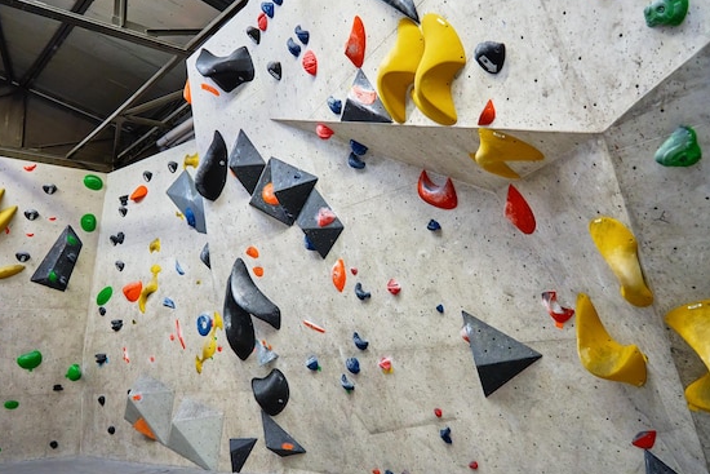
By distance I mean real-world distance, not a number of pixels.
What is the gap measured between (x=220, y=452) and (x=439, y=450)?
2134 mm

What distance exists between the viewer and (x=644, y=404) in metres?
2.07

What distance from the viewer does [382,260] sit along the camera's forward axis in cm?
291

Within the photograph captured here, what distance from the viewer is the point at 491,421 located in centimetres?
265

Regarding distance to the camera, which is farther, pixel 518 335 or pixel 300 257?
pixel 300 257

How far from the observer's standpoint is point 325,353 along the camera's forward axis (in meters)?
3.48

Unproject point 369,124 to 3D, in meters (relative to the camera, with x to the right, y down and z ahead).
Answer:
(0.06, -0.49, 2.55)

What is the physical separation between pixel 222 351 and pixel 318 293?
1.49 metres

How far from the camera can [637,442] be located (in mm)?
2147

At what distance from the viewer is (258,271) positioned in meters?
3.74

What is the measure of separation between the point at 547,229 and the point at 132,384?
4.31 meters

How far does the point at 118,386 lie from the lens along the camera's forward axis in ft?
17.6

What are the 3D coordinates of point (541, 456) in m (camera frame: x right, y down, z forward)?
(0.78, 0.92, 2.49)

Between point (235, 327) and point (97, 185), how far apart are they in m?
2.88

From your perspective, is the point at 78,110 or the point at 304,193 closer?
the point at 304,193

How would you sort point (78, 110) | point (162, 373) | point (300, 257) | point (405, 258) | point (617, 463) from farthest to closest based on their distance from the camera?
point (78, 110) > point (162, 373) > point (300, 257) > point (405, 258) > point (617, 463)

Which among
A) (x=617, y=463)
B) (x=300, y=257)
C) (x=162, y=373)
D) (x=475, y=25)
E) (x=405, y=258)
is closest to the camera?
(x=475, y=25)

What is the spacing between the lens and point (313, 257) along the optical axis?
10.9 feet

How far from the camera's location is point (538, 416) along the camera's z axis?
2.45 meters

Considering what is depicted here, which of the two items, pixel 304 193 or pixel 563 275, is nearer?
pixel 563 275

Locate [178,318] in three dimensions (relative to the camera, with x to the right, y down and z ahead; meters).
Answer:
(-1.47, 0.68, 4.89)

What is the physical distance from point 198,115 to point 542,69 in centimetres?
275

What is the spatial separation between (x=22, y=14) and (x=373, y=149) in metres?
5.62
